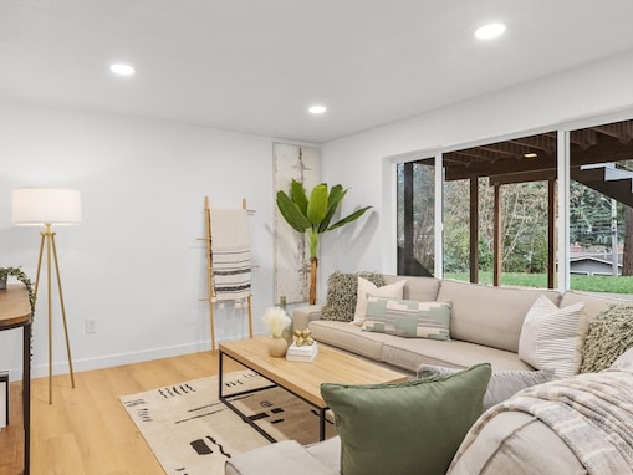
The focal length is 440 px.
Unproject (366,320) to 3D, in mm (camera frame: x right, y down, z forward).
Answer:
(395, 668, 3554)

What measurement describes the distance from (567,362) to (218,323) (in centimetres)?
325

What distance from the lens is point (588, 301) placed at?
271 cm

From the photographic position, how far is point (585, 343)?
98.5 inches

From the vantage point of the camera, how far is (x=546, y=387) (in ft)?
3.12

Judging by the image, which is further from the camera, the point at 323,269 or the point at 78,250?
the point at 323,269

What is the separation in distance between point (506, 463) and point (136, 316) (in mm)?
3905

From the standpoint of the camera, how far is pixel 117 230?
3.98 metres

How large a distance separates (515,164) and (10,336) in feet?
14.7

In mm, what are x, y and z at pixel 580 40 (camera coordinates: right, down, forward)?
(1566, -1177, 2730)

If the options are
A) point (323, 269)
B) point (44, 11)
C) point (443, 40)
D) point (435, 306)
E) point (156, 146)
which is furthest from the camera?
point (323, 269)

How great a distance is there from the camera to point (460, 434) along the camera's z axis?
107cm

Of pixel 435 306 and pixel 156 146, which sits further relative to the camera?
pixel 156 146

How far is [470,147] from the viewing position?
4.07 metres

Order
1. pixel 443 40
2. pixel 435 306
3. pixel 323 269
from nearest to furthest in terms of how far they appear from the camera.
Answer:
pixel 443 40, pixel 435 306, pixel 323 269

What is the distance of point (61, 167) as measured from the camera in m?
3.69

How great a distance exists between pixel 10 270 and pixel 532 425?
3376 millimetres

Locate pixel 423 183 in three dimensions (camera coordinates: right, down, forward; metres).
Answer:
(1.08, -0.55, 4.54)

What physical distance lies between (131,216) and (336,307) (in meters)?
2.12

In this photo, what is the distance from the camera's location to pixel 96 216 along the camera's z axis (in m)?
3.86

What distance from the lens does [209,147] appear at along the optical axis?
4565 millimetres

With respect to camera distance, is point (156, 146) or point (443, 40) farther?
point (156, 146)

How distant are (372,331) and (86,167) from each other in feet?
9.47
